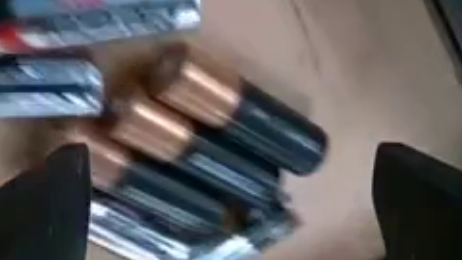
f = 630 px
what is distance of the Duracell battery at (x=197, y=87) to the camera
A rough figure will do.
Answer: I'd estimate 0.14 m.
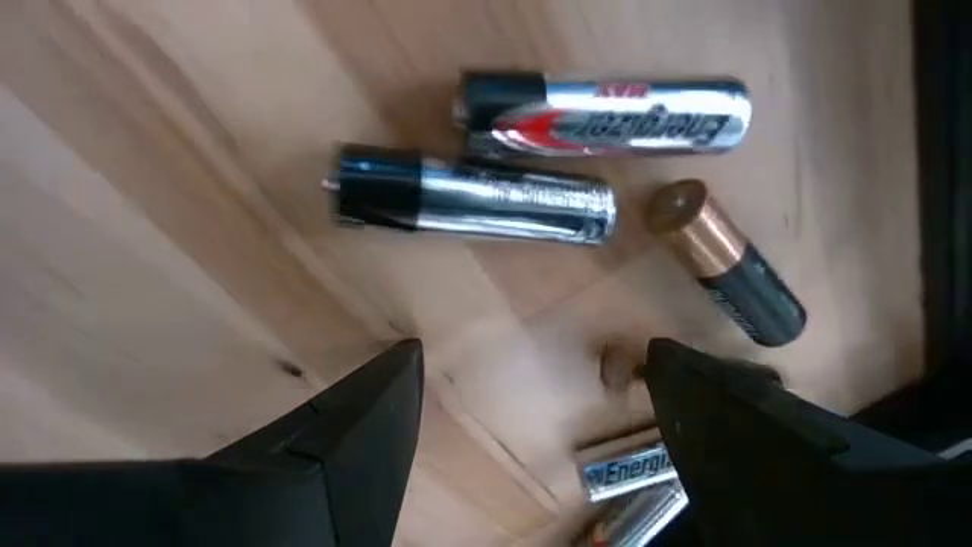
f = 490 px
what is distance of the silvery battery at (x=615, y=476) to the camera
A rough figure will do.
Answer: I'd estimate 0.13 m.
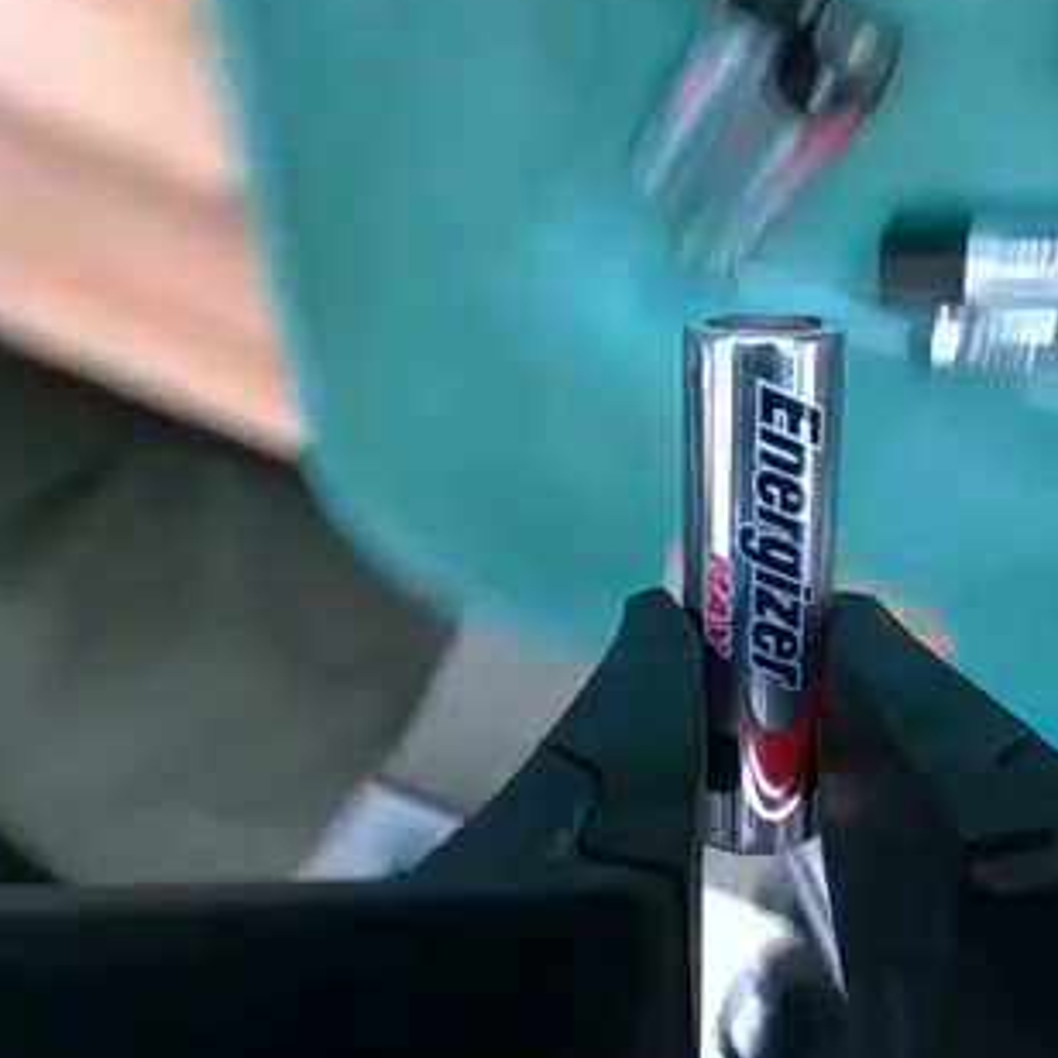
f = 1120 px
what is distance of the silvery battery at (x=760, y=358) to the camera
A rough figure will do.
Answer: I'd estimate 0.09 m.
